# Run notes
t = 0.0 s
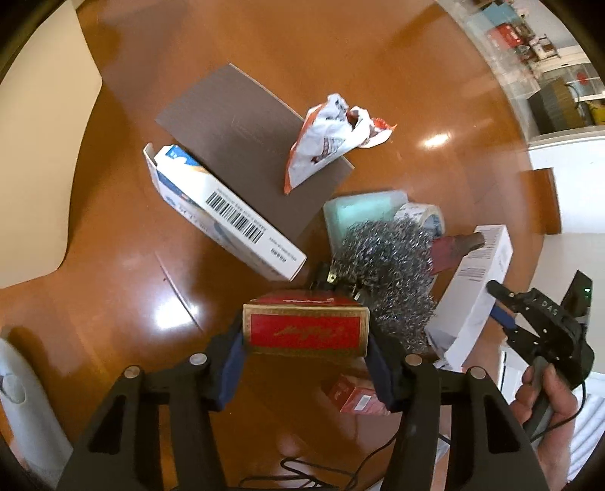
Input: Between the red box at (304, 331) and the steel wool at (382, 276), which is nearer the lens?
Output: the red box
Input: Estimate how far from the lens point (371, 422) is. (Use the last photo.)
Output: 22.1cm
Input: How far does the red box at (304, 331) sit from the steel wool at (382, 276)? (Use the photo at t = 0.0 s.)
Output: 8.1cm
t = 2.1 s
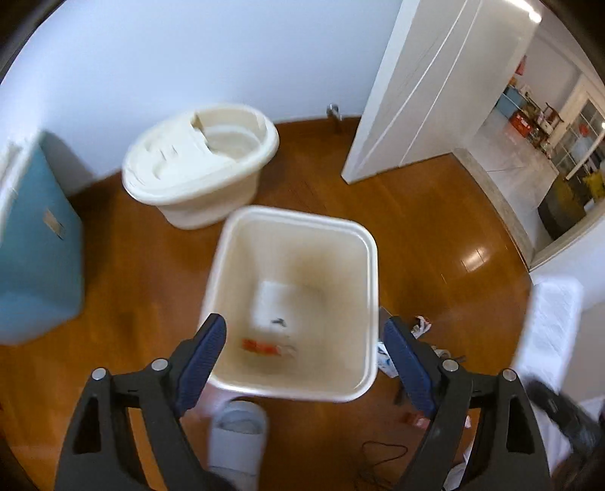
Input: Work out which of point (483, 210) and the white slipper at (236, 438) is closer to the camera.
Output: the white slipper at (236, 438)
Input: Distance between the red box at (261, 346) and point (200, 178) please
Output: 36.2cm
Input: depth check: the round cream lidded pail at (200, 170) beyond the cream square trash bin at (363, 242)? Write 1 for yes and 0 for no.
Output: 1
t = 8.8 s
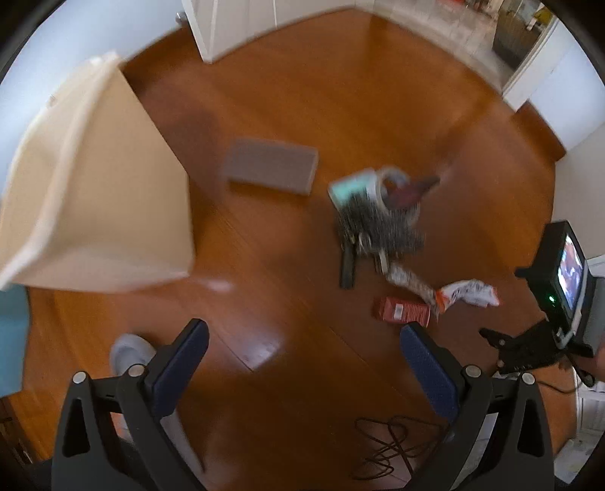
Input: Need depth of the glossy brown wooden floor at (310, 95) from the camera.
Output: 40.0cm
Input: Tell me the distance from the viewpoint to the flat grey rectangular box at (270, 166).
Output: 34.4cm
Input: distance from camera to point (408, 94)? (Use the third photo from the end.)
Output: 22.0cm
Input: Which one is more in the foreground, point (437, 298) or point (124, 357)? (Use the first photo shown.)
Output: point (124, 357)
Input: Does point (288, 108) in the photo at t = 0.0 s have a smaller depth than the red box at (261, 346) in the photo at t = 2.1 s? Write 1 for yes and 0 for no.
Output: 1
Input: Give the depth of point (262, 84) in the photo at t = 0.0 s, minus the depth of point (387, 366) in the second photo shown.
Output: -30.0cm
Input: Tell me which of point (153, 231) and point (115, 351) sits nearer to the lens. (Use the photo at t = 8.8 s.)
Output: point (153, 231)
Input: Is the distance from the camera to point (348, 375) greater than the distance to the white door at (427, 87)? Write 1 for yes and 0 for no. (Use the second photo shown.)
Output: 0
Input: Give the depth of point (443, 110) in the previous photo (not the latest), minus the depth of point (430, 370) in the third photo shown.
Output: 50.9cm
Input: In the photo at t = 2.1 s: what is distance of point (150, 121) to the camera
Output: 47.3cm
